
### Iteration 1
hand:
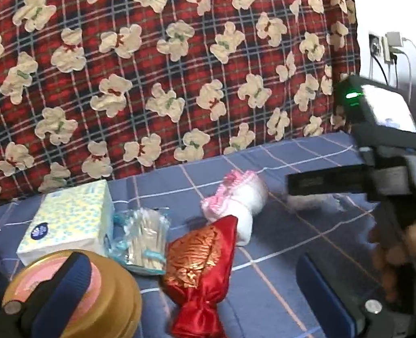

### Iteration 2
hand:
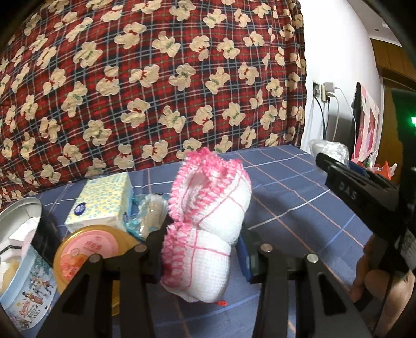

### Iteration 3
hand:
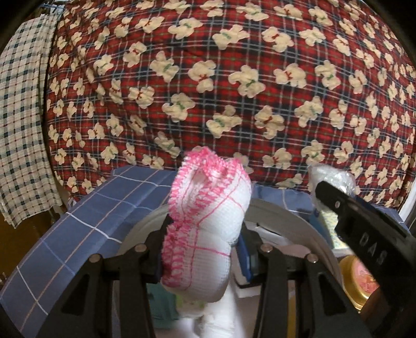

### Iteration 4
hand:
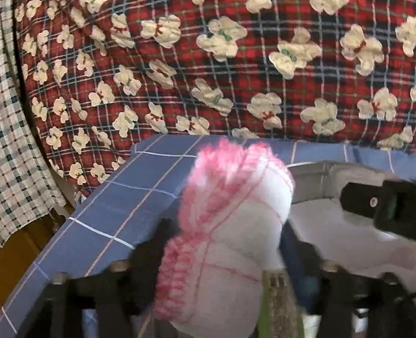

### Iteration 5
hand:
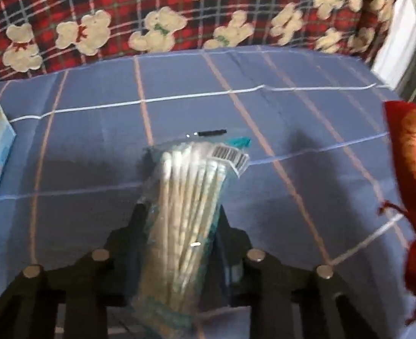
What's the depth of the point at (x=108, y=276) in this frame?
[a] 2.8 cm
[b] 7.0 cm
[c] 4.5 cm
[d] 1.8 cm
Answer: b
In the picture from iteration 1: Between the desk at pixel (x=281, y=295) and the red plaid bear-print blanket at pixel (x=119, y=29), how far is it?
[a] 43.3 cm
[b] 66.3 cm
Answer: a
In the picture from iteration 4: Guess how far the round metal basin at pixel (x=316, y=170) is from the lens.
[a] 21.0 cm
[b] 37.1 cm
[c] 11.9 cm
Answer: a
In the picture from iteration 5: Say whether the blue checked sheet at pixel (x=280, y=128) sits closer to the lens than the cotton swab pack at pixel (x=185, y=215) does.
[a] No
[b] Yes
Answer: a
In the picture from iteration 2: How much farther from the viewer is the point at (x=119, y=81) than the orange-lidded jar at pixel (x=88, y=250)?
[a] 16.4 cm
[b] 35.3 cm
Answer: a
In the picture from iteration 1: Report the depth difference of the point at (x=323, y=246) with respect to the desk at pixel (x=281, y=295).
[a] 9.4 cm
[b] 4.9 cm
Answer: b
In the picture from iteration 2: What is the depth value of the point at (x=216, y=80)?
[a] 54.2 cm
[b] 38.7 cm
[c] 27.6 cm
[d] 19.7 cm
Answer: b
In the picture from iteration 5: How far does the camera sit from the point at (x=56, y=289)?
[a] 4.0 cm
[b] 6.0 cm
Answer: b
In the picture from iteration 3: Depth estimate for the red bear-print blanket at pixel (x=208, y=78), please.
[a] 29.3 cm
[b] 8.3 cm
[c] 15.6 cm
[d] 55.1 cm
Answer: a
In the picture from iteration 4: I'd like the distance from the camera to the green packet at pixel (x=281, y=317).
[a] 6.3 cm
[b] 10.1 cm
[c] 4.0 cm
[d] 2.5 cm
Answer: b
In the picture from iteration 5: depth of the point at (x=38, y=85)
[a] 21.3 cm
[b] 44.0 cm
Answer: a
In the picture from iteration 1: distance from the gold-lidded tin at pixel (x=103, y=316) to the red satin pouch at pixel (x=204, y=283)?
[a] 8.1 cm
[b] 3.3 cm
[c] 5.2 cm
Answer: a
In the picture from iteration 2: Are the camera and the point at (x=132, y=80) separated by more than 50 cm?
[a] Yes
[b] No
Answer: b
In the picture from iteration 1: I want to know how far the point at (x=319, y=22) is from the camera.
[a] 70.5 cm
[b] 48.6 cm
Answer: b
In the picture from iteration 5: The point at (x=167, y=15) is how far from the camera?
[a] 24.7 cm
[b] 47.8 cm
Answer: a
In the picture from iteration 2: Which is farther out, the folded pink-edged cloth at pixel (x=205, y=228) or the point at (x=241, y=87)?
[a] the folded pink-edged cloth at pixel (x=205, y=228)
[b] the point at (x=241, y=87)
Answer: b
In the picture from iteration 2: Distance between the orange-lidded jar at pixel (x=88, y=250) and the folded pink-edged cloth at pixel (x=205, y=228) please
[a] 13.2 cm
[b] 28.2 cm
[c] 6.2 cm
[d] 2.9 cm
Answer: a
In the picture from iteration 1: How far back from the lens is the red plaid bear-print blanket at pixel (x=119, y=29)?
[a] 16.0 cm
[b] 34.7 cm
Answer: b
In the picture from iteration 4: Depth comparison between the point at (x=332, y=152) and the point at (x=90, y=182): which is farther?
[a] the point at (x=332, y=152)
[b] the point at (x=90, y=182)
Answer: b
